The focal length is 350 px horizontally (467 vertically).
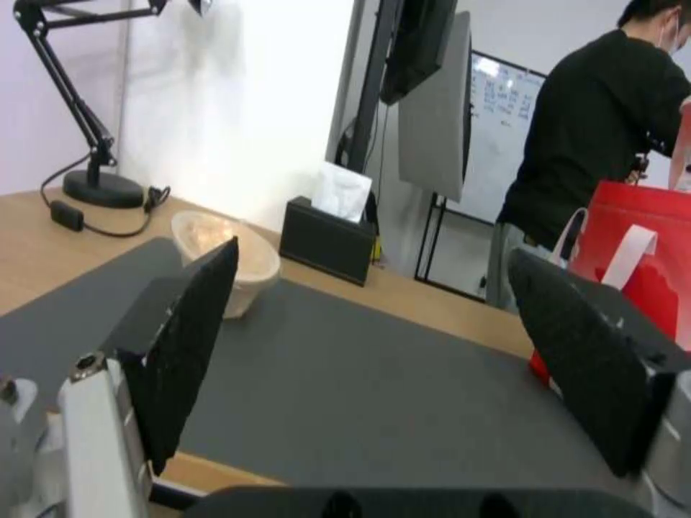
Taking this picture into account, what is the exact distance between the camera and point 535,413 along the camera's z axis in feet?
1.679

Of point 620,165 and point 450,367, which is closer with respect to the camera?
point 450,367

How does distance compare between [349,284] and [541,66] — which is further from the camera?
[541,66]

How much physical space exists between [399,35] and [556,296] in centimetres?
105.9

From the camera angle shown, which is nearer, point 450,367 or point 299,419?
point 299,419

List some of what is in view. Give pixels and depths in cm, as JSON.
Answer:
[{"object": "bowl", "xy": [197, 232], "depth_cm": 54.9}]

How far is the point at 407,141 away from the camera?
2126 millimetres

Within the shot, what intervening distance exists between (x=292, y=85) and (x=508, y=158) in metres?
2.340

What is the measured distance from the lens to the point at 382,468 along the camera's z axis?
0.336m

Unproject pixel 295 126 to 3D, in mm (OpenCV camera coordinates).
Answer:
(-118, -253, 874)

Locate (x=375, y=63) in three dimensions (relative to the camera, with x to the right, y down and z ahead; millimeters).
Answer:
(90, -412, 970)

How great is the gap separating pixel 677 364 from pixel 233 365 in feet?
1.267

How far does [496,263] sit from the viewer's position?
4.763ft

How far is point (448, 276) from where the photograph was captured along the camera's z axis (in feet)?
10.411

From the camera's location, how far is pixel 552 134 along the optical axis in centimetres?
128.5

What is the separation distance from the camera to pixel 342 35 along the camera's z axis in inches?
32.91

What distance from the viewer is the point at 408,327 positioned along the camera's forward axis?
63.6 centimetres

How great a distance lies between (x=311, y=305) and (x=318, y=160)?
384 mm
